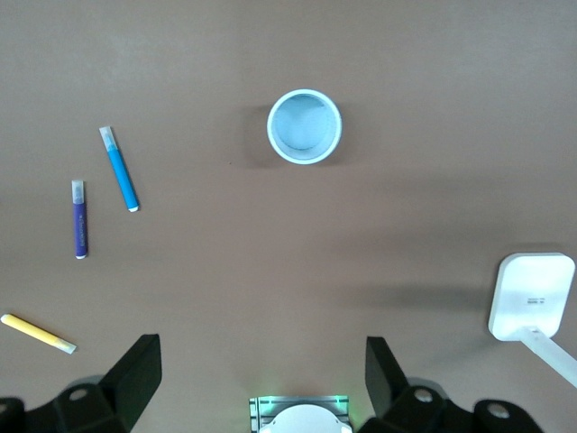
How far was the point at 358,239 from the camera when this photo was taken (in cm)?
57.8

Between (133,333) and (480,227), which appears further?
(133,333)

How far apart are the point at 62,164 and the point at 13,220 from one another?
5.30 inches

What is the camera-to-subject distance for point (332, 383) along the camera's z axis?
67.2 centimetres

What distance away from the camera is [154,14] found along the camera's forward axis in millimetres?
472

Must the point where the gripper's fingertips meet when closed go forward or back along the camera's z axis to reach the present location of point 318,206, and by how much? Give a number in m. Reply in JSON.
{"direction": "forward", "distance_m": 0.395}

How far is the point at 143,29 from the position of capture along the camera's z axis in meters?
0.478

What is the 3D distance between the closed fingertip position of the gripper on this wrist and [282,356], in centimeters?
52.6

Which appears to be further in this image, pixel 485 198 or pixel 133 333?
pixel 133 333

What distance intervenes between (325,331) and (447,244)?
262mm

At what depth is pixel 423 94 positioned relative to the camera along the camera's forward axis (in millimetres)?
507

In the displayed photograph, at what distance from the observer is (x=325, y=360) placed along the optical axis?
654mm

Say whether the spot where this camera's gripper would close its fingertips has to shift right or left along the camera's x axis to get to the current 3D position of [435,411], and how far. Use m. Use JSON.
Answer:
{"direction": "right", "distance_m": 0.052}

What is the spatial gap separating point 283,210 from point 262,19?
276 millimetres

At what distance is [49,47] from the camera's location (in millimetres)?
484

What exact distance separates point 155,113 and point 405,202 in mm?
407

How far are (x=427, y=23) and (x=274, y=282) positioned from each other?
1.492 feet

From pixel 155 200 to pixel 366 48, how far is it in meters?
0.391

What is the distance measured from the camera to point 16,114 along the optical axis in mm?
512

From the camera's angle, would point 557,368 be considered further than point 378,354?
Yes

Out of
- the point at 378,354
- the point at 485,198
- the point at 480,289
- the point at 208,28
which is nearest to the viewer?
the point at 378,354

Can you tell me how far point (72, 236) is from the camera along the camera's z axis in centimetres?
57.4

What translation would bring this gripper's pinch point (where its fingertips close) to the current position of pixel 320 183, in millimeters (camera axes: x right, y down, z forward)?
(58, -113, 384)

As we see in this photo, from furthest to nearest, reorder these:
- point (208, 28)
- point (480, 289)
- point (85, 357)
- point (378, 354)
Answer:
point (85, 357), point (480, 289), point (208, 28), point (378, 354)

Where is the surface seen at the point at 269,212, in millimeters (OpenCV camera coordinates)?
(-35, -9, 562)

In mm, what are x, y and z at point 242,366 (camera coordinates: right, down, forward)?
(-90, 281, 658)

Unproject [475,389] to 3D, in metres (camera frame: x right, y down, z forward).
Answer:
(0.363, 0.337, 0.679)
